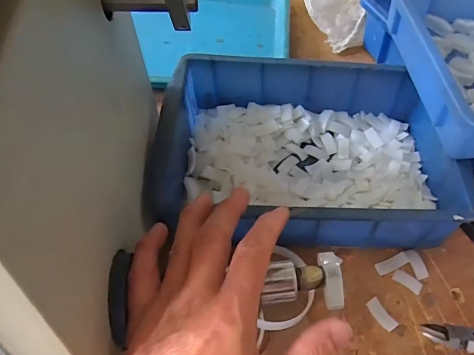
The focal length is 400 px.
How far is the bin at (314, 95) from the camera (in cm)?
42.2
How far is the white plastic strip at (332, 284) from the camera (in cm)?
27.8
